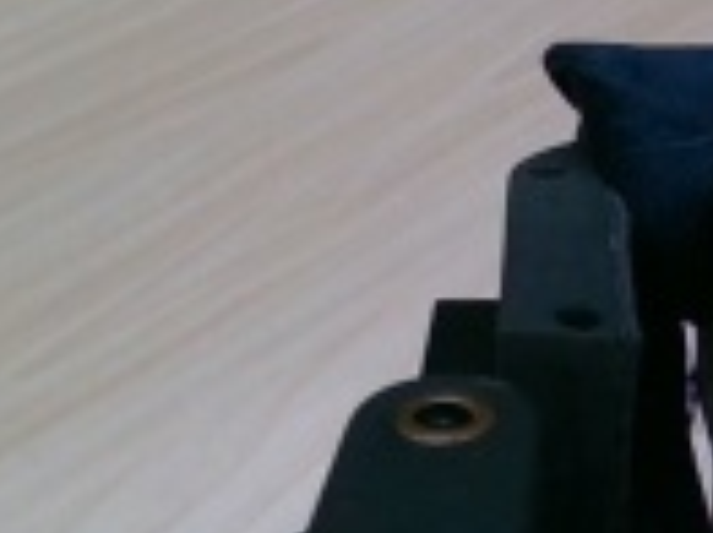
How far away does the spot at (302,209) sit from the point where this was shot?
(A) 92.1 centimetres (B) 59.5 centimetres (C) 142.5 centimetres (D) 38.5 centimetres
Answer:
D
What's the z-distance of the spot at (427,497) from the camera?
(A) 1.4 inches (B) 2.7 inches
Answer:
B
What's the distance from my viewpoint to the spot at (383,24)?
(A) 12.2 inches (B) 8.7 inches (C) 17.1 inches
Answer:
C
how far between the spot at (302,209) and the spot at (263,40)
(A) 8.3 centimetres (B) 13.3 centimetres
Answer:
A
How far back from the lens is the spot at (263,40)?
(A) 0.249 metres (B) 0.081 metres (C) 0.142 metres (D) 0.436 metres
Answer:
D
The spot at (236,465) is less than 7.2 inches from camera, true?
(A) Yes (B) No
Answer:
B
